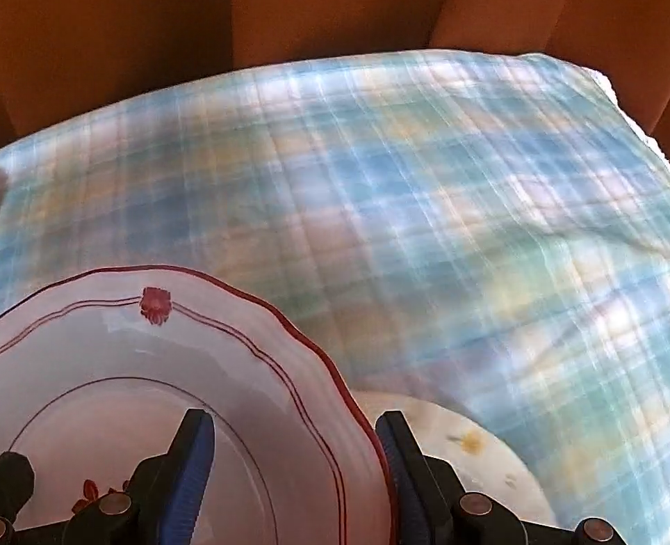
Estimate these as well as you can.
Q: i need the depth for the point at x=276, y=341
A. 11.6 cm
B. 18.0 cm
C. 27.9 cm
D. 7.5 cm
A: A
Q: For this photo, is the point at x=493, y=406 or the point at x=332, y=207 closer to the camera?
A. the point at x=332, y=207
B. the point at x=493, y=406
A: B
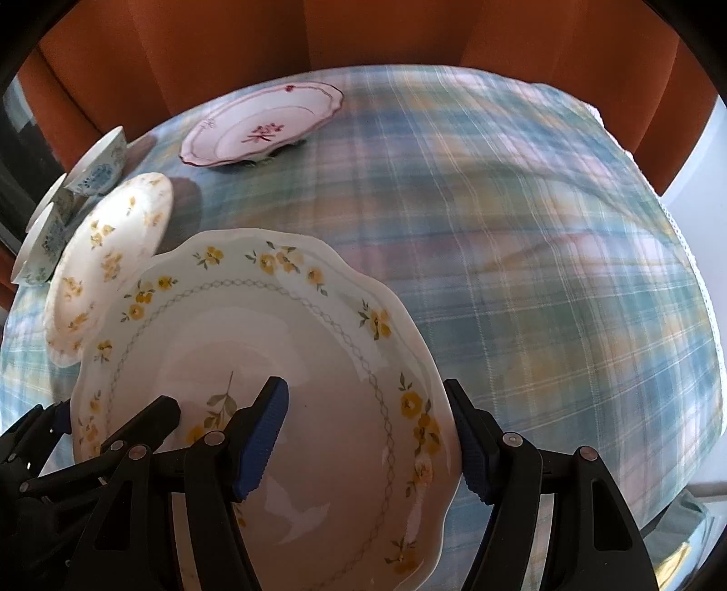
Q: i need the depth for the point at x=281, y=203
A. 9.7 cm
B. 19.9 cm
A: B
Q: For this photo, is the point at x=518, y=271 or the point at x=341, y=206 closer to the camera?
A. the point at x=518, y=271
B. the point at x=341, y=206
A: A
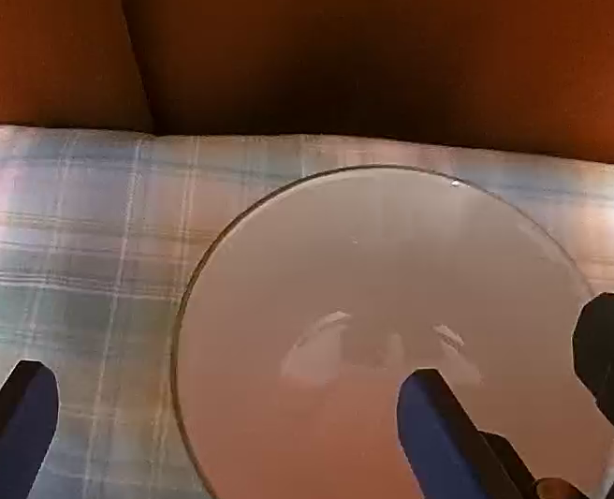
Q: i need the depth for the point at x=457, y=70
A. 13.6 cm
B. 25.7 cm
C. 7.2 cm
A: B
Q: For this photo, is the point at x=376, y=182 or the point at x=343, y=119 closer to the camera?
A. the point at x=343, y=119
B. the point at x=376, y=182
A: B
